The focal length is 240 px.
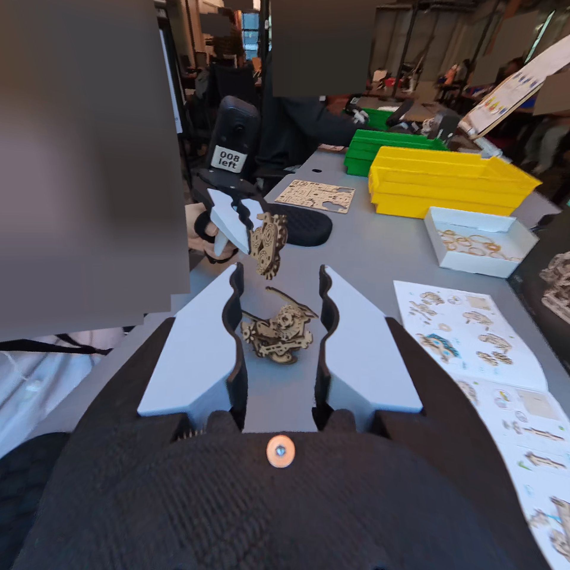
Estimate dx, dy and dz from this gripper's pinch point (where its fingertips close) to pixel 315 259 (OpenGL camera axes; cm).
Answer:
(5.5, 3.1, -27.2)

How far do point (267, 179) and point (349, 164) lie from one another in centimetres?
54.3

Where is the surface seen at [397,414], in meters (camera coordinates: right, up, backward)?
(0.028, -0.033, -0.061)

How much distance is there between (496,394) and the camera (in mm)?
251

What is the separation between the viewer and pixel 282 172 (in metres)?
1.18

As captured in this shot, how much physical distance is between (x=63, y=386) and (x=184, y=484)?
0.31 meters

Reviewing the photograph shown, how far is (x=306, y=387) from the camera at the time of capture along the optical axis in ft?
0.83

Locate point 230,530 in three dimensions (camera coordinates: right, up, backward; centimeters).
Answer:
(-0.9, -4.1, -4.0)

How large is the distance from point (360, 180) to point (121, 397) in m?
0.84

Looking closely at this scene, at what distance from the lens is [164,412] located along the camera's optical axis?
6.2cm

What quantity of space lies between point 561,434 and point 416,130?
1626 millimetres

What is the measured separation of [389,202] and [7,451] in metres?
0.67

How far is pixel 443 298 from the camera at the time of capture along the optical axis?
0.36 metres

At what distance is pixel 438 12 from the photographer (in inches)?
184.14

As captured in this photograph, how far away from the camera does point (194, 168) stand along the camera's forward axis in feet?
9.37

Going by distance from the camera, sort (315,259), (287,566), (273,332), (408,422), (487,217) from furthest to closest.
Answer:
(487,217) > (315,259) > (273,332) > (408,422) > (287,566)

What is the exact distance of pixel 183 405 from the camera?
0.06 m

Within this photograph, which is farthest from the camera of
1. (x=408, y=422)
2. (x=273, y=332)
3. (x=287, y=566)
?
(x=273, y=332)

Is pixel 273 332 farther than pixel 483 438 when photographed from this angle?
Yes

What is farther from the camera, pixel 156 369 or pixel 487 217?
pixel 487 217

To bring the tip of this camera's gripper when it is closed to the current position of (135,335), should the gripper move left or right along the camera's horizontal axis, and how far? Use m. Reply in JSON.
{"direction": "left", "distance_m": 0.184}

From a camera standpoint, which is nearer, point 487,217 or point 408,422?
point 408,422

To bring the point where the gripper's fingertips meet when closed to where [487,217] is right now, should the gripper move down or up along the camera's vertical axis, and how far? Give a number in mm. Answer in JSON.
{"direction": "up", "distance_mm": 130}

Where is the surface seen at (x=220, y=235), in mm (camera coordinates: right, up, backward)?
(-72, 54, -264)

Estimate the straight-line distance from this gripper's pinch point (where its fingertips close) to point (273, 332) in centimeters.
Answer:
12.4

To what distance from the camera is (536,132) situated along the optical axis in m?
3.00

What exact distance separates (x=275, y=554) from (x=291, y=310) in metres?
0.23
